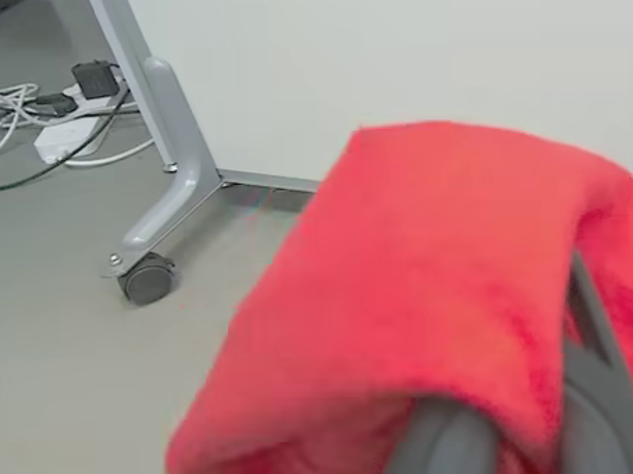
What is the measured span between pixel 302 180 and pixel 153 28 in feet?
0.810

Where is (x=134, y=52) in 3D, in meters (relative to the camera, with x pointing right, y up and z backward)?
(-0.217, 0.230, -0.941)

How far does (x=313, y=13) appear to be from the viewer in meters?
0.758

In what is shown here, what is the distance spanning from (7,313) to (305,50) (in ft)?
1.713

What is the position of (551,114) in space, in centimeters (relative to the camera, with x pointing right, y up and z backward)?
(23.7, 12.9, -67.9)

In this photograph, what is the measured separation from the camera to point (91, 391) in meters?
0.857

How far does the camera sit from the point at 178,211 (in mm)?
967

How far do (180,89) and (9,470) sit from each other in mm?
466

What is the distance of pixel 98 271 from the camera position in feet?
3.391

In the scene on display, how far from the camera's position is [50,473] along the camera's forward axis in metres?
0.780

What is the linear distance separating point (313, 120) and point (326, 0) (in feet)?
0.538

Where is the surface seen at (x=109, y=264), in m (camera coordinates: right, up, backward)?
(-0.238, -0.033, -0.925)

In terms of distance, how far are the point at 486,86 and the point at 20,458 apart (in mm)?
612

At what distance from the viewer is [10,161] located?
52.92 inches

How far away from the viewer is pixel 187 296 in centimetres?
93.9

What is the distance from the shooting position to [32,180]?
4.192ft

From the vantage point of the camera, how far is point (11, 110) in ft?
4.761
